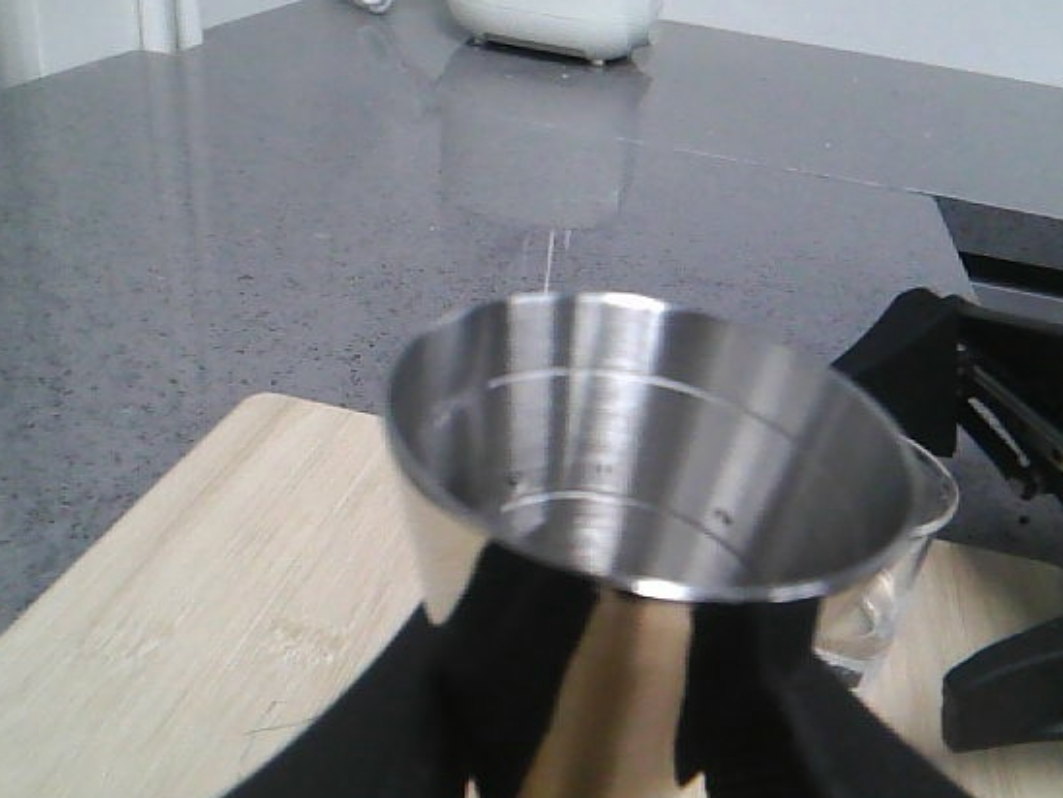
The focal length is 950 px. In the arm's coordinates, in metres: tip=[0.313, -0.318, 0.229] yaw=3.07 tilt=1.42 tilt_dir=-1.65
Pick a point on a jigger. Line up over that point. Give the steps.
Jigger: pixel (645, 514)
Spot straight below the gripper: (593, 649)
Offset right in the picture ≈ 0.004 m
Offset up in the picture ≈ 0.001 m
Picture right, in the arm's axes = (cos(yaw), sin(yaw)) = (cos(3.07), sin(3.07)) = (-0.997, 0.072)
Picture up, in the arm's axes = (-sin(yaw), cos(yaw)) = (-0.072, -0.997)
Move = offset right × picture right + offset up × picture up = 0.004 × (-0.997, 0.072) + 0.001 × (-0.072, -0.997) = (-0.004, -0.001) m
New position = tip + move = (0.313, -0.318) + (-0.004, -0.001) = (0.309, -0.319) m
Distance to move = √((-0.004)² + (-0.001)²) = 0.004 m
Already lined up (within 0.02 m)? 0.004 < 0.02, so yes
